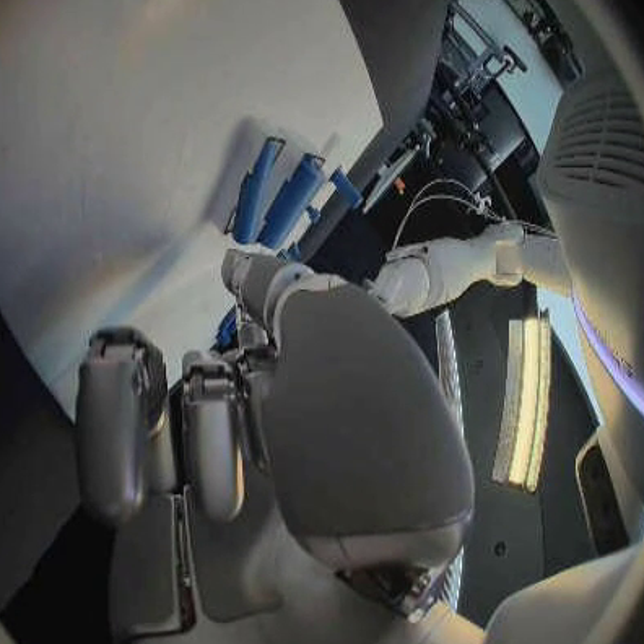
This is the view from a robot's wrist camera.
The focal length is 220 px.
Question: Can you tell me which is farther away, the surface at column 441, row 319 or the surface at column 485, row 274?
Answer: surface at column 441, row 319

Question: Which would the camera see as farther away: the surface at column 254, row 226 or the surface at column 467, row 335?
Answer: surface at column 467, row 335

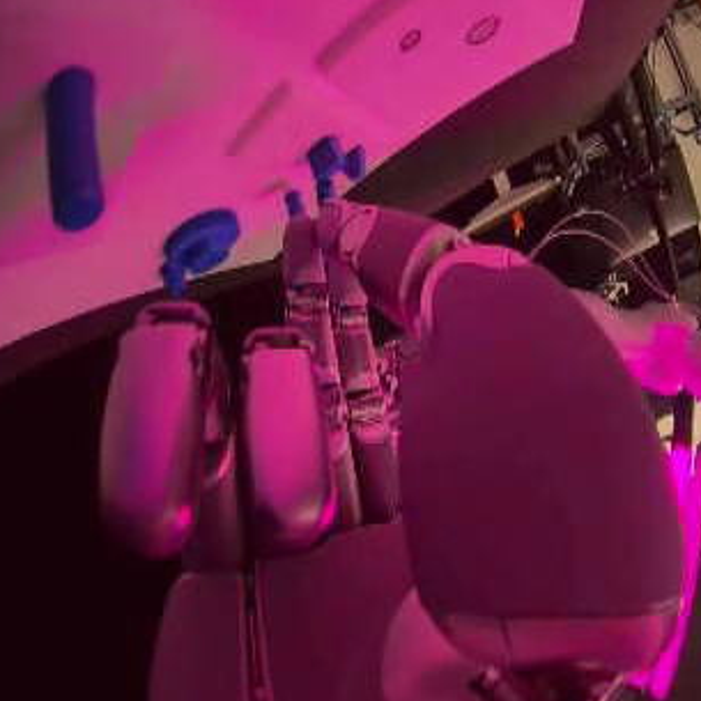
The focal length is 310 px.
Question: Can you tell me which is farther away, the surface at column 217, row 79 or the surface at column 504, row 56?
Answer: surface at column 504, row 56

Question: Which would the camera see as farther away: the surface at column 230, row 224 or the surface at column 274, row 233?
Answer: surface at column 274, row 233

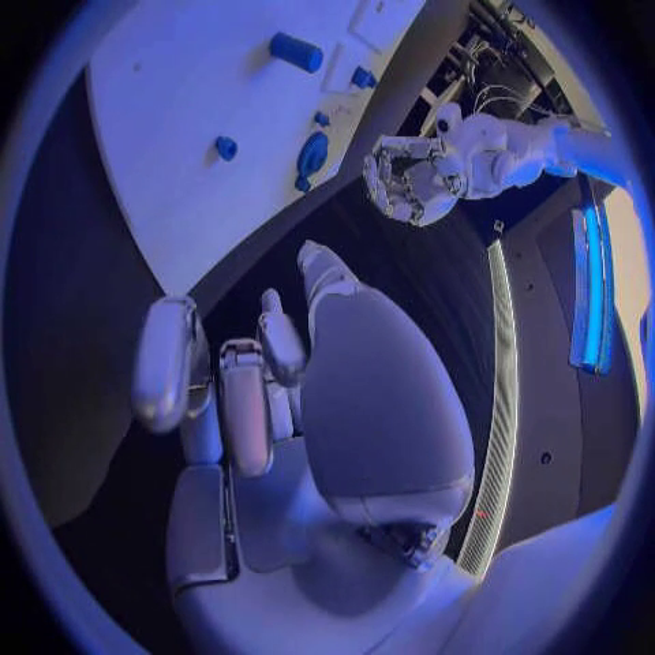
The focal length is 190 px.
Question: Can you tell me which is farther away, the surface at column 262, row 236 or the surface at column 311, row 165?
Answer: surface at column 262, row 236

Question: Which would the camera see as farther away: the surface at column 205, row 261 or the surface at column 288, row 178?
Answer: surface at column 288, row 178

